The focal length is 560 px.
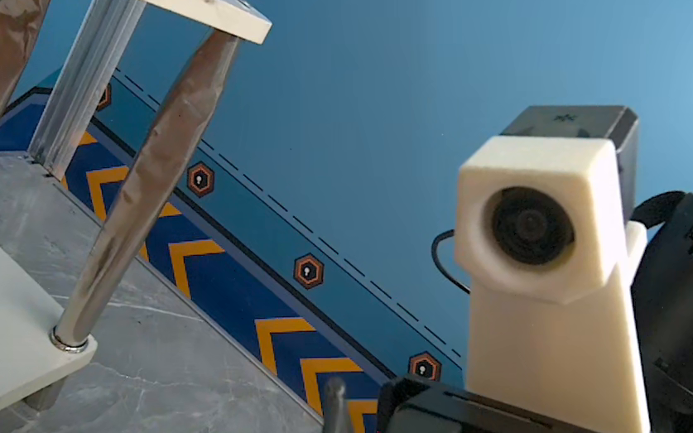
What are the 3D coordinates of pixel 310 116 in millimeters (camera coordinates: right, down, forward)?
(-48, -121, 731)

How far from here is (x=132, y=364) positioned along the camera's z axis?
1.857 feet

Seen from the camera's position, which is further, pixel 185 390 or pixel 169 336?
pixel 169 336

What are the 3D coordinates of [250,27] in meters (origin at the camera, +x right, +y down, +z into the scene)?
(-0.062, -0.112, 0.360)

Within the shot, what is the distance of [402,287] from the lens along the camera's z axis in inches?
28.40

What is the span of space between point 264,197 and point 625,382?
0.650 meters

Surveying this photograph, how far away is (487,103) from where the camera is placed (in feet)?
2.202

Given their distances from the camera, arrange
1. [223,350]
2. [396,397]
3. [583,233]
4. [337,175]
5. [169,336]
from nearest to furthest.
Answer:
[583,233]
[396,397]
[169,336]
[223,350]
[337,175]

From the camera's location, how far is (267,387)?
67.2 centimetres

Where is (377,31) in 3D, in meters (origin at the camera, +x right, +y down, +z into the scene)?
(0.037, -0.212, 0.696)

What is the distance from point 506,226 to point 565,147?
0.022 metres

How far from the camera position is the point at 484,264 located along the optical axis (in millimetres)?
142

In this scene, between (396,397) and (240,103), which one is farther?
(240,103)

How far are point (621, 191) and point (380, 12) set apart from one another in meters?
0.608

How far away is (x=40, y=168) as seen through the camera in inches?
30.92

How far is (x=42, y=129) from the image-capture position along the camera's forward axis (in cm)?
80.7

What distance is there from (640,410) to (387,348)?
604mm

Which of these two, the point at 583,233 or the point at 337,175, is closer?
the point at 583,233

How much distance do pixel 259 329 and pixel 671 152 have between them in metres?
0.554

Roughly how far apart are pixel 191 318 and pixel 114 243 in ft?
0.975

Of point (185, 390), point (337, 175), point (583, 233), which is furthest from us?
point (337, 175)

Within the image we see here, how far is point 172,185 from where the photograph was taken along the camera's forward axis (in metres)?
0.408

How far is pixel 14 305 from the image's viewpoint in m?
0.441
